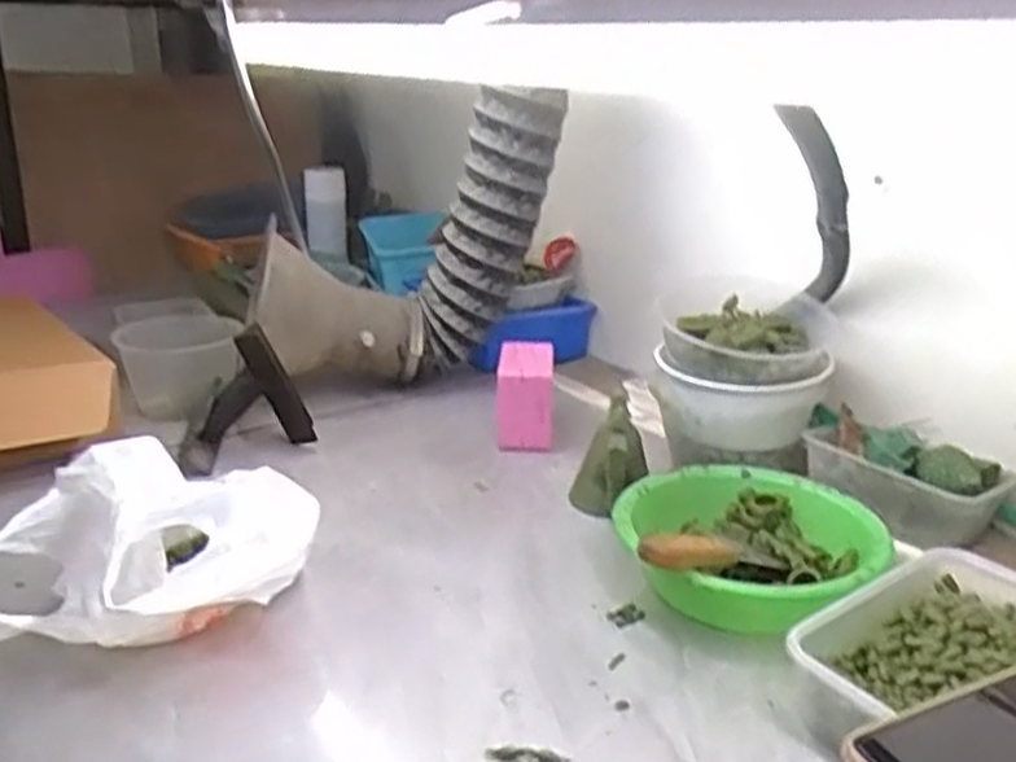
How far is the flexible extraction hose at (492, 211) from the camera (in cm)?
107.8
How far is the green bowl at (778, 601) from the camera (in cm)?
76.2
